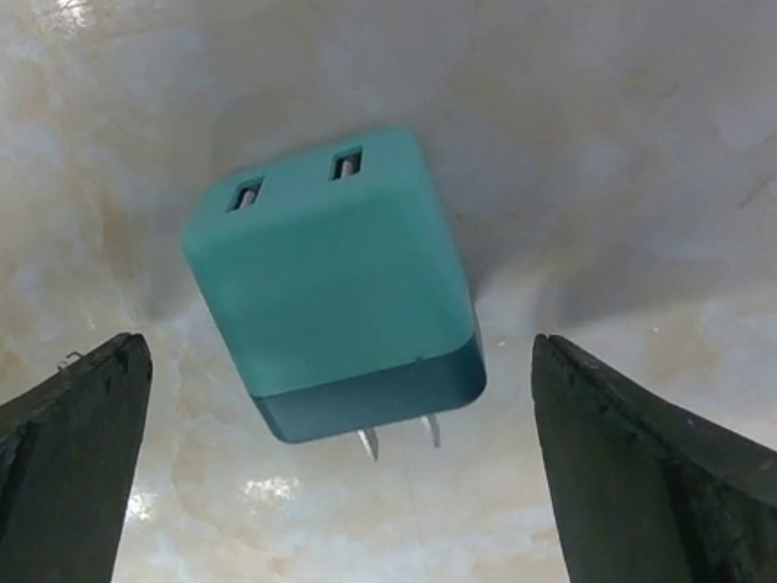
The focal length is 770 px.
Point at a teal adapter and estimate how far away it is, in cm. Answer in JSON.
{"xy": [320, 252], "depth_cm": 12.0}
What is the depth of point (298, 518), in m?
0.188
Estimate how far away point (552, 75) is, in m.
0.130
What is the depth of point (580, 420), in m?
0.114
